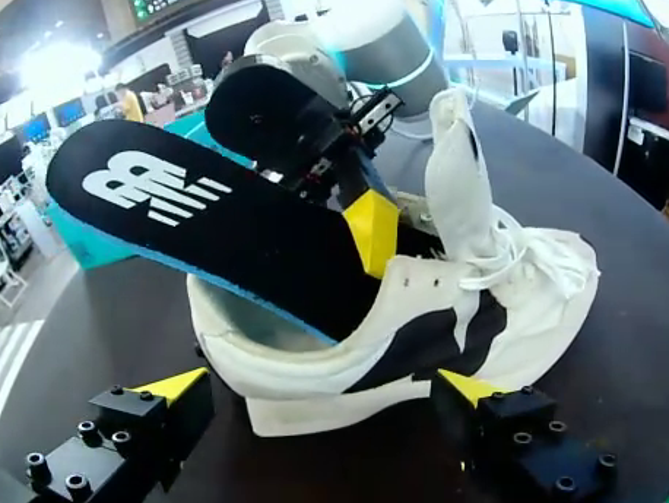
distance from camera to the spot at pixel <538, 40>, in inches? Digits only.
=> 87.3
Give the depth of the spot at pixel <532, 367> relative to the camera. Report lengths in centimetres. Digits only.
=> 14.9
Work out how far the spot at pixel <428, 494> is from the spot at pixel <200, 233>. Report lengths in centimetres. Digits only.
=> 18.1
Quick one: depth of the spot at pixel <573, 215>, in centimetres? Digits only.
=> 29.4
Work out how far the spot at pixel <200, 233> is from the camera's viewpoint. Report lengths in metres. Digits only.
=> 0.100
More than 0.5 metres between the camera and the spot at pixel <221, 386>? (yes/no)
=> No.
